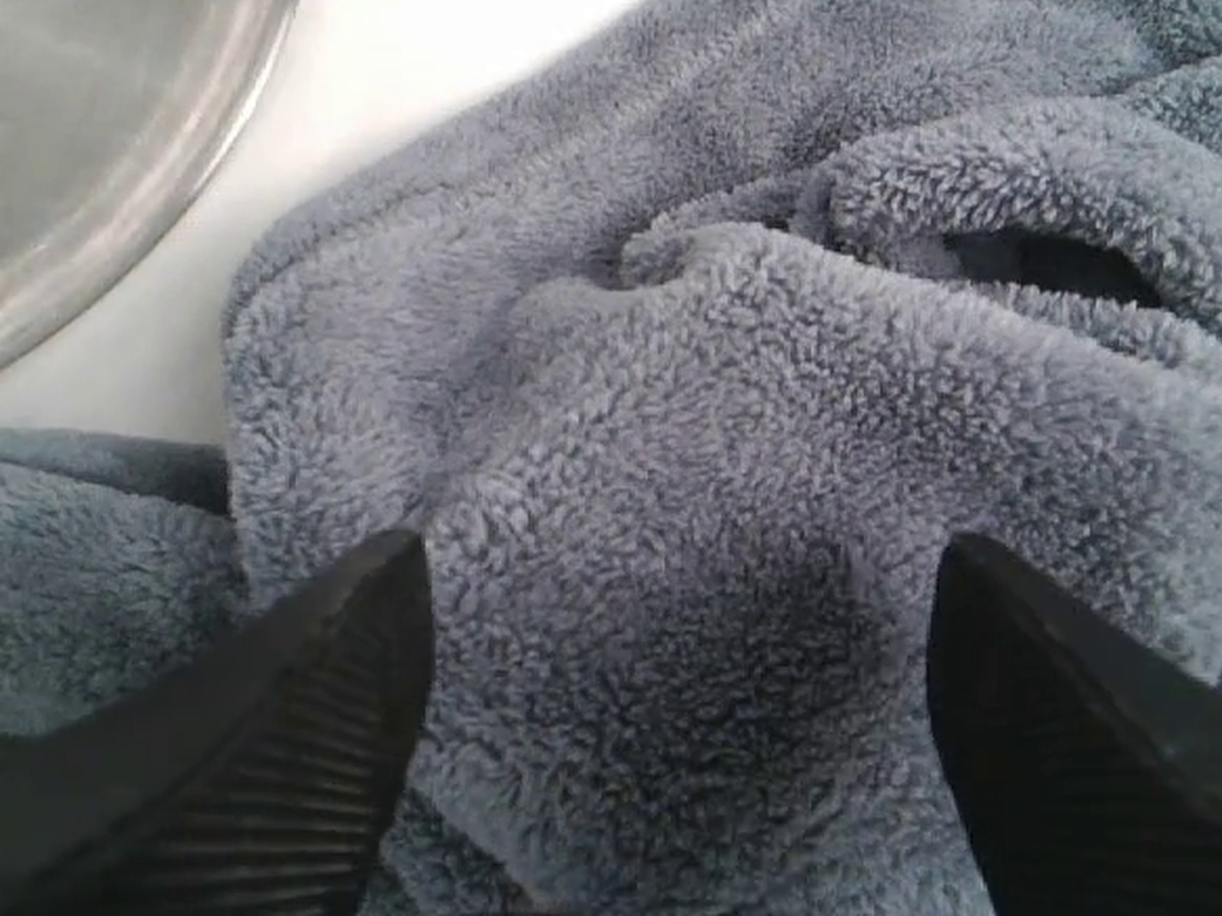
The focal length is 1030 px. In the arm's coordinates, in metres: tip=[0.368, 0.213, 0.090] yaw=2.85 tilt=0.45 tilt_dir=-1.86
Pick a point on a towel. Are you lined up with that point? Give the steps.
Towel: pixel (925, 229)
Where the gripper would land: (679, 640)
Offset right in the image ≈ 0.041 m
Offset up in the image ≈ 0.064 m
Image right, in the arm's axes = (cos(yaw), sin(yaw)) = (cos(2.85), sin(2.85)) = (-0.958, 0.287)
Image up, in the arm's axes = (-sin(yaw), cos(yaw)) = (-0.287, -0.958)
Move = offset right × image right + offset up × image up = 0.041 × (-0.958, 0.287) + 0.064 × (-0.287, -0.958) = (-0.058, -0.050) m
Goal = tip + move = (0.368, 0.213) + (-0.058, -0.050) = (0.310, 0.163) m
Length of the move = √((-0.058)² + (-0.050)²) = 0.077 m
Lined up (within 0.02 m)? 0.077 ≥ 0.02, so no
